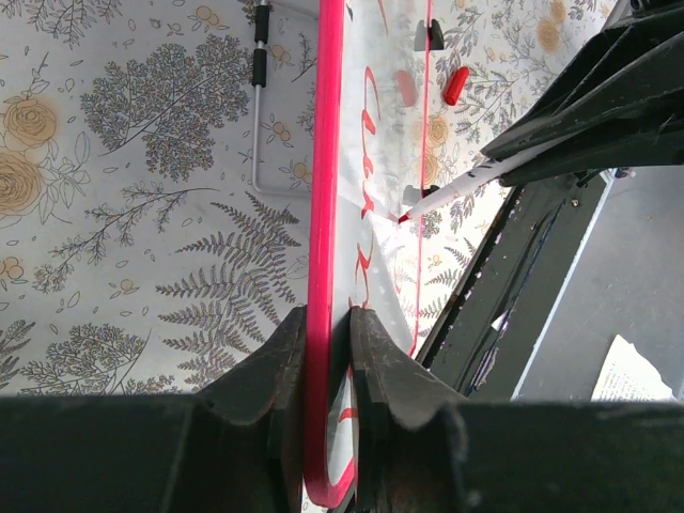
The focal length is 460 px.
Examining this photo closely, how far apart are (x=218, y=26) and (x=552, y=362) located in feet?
1.603

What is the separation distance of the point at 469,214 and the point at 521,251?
0.086 metres

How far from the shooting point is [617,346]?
60.5cm

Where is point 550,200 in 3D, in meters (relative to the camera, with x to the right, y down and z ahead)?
(0.244, -0.065, 0.535)

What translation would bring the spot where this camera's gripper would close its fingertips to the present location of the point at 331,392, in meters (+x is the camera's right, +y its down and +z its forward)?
(-0.001, 0.014, -0.033)

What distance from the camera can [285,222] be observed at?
0.363 metres

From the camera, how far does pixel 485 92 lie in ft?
1.589

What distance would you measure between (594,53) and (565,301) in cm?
39.8

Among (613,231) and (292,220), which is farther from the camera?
(613,231)

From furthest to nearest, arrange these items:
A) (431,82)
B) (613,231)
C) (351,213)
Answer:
(613,231) → (431,82) → (351,213)

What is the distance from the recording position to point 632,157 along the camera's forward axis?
0.190 meters

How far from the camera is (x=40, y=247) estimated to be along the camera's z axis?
0.281 meters

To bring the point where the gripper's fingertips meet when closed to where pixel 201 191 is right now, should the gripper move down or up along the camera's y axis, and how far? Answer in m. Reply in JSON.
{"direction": "up", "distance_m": 0.067}

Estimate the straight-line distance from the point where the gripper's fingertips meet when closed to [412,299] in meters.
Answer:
0.286

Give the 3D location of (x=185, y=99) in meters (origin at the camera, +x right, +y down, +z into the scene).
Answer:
(-0.111, -0.111, 0.325)

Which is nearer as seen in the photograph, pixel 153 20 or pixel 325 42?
pixel 325 42

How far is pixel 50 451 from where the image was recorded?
31 millimetres

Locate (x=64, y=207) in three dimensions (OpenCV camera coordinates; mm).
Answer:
(-175, -31, 287)

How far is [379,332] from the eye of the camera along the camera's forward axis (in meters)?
0.114

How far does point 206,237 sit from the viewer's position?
33.2cm

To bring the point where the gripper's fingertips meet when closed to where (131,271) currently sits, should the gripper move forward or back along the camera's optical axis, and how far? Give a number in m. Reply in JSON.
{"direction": "forward", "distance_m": 0.158}

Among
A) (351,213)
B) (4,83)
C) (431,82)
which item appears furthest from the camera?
(431,82)

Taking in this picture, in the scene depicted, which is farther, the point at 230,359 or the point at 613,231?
the point at 613,231

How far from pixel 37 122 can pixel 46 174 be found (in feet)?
0.106

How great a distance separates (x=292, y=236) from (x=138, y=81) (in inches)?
6.01

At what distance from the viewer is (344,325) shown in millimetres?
130

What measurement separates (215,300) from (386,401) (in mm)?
280
